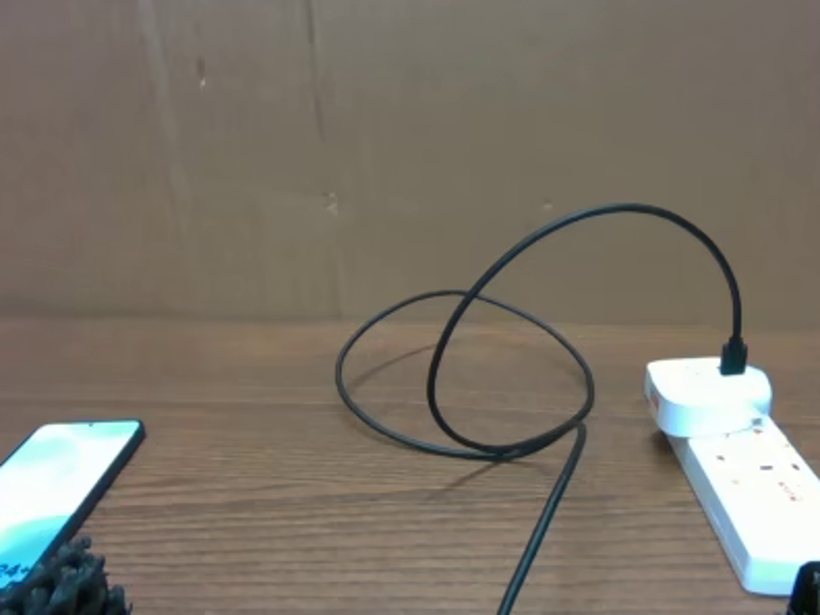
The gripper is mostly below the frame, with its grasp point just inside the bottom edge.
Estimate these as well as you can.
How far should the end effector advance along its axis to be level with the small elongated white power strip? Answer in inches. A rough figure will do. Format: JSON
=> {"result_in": 8}
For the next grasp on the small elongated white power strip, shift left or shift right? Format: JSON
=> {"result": "right"}
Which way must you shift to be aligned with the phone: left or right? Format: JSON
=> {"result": "left"}
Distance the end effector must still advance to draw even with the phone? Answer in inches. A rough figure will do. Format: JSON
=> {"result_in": 9}
